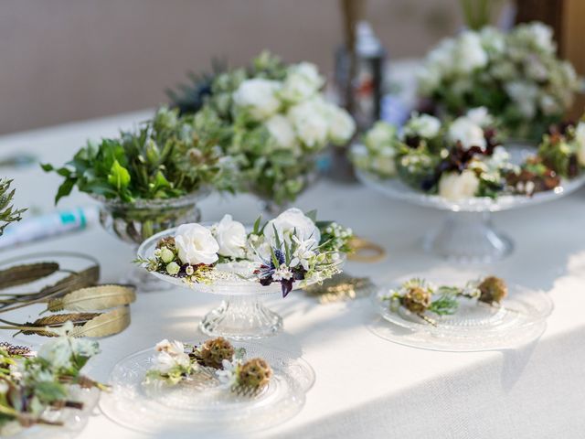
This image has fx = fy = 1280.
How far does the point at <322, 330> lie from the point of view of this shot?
1.45 metres
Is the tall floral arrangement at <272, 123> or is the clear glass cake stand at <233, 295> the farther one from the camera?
the tall floral arrangement
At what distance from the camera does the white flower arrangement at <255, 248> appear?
1.36 metres
